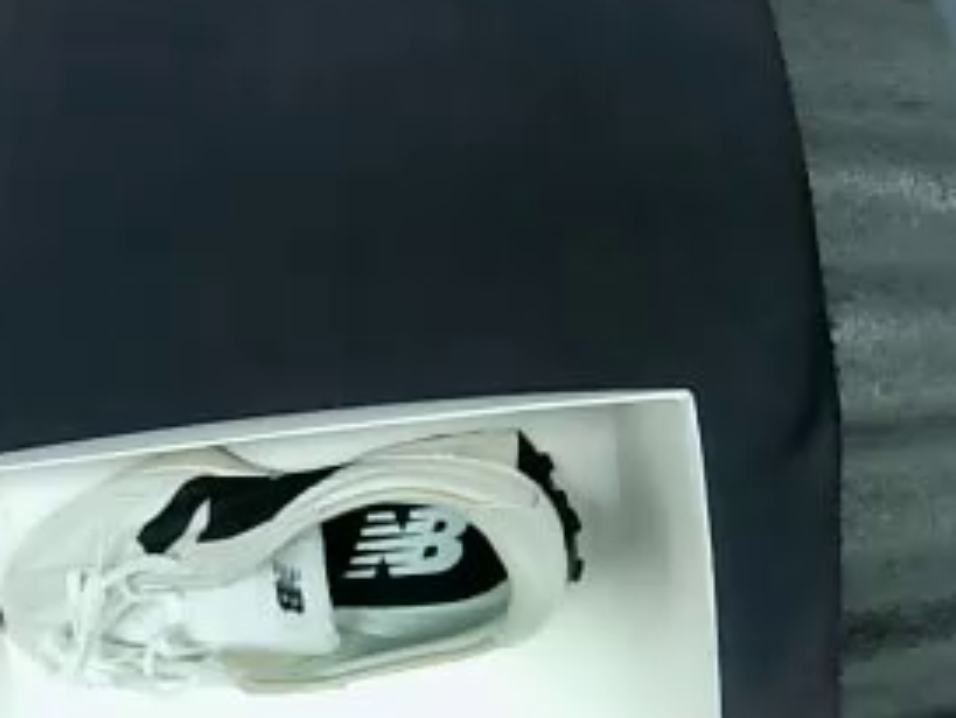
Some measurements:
Operator: Estimate the width of the shoe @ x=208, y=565: is it below 43 millimeters?
(a) Yes
(b) No
Robot: b
Operator: Which way does the shoe need to move, left or right, to be horizontally centred in the photo?
(a) right
(b) left
Robot: a
